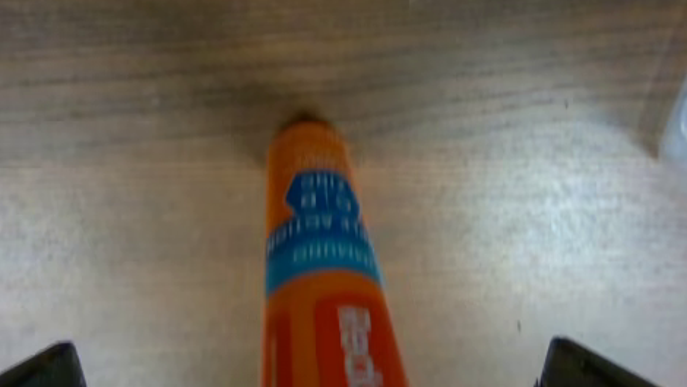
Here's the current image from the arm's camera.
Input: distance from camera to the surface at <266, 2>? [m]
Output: Looks like 0.132 meters.
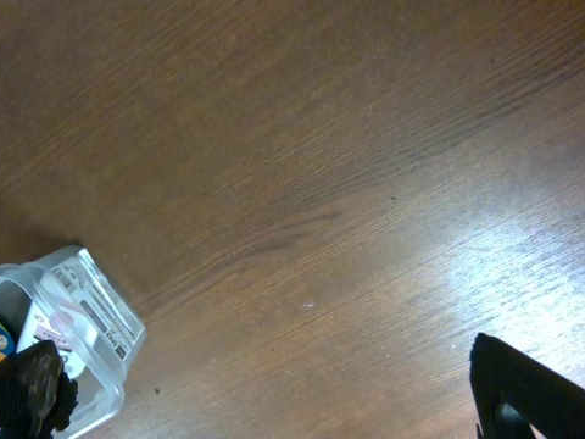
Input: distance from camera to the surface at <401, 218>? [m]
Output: Looks like 0.346 meters.
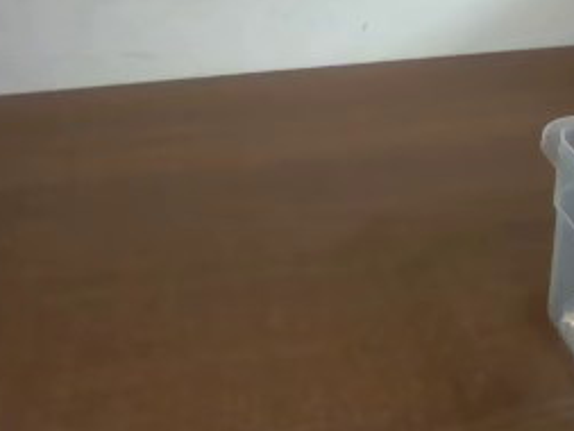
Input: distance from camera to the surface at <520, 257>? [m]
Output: Looks like 0.397 meters.
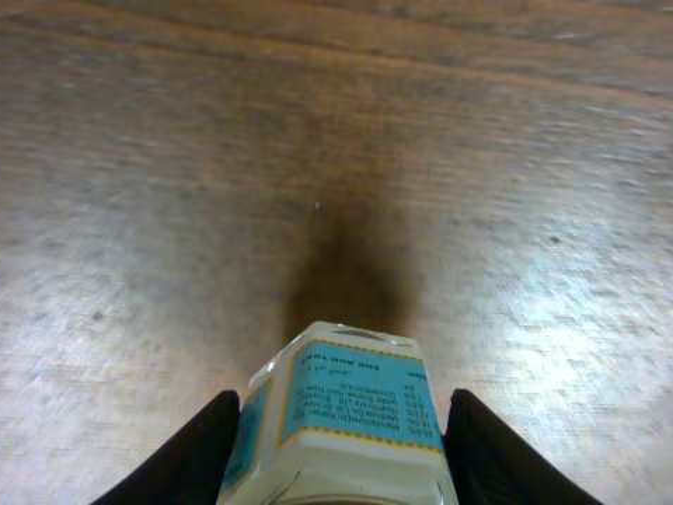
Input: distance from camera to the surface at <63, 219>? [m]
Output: Looks like 0.093 meters.
